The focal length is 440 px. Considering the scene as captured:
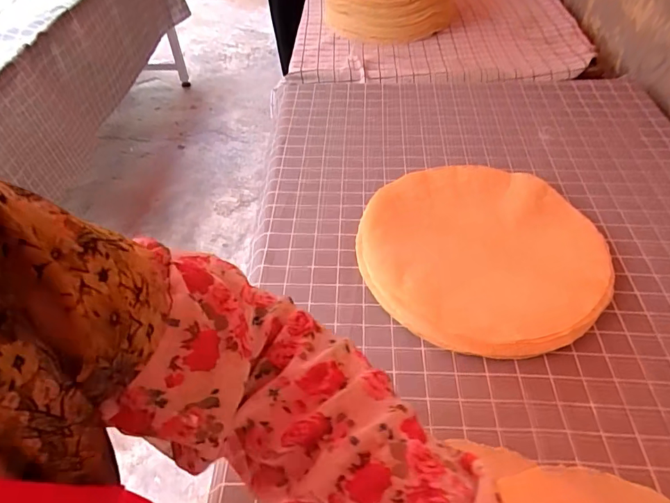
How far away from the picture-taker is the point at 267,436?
25.0cm

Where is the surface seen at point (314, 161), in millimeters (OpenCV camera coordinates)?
(-41, -176, 867)

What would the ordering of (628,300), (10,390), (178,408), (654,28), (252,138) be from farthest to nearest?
(252,138), (654,28), (628,300), (178,408), (10,390)

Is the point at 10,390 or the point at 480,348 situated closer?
the point at 10,390

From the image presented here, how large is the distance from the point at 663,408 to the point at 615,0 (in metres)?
1.198

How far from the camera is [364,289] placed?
65.6cm

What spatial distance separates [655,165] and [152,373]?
0.959 meters

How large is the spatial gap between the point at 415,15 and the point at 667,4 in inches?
22.87

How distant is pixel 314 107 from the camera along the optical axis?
0.973 m

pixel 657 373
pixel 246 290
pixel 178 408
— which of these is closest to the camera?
pixel 178 408

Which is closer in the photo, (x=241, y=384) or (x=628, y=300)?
(x=241, y=384)

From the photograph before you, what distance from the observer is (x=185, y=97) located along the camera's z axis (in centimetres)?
236.1

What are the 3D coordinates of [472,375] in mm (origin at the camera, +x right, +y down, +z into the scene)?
(175, 158, 566)

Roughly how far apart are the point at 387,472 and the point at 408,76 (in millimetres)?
1031

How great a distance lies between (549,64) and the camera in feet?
3.612

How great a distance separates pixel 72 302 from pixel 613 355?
63.0 centimetres

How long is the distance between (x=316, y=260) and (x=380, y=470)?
0.489 meters

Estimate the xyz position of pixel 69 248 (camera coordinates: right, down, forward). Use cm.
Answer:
(-11.3, -0.1, 18.9)

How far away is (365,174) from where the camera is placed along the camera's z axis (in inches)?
32.59

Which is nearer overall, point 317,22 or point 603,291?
point 603,291

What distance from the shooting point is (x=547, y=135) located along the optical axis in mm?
895

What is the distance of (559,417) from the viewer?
53.0cm

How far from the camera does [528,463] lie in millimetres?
483
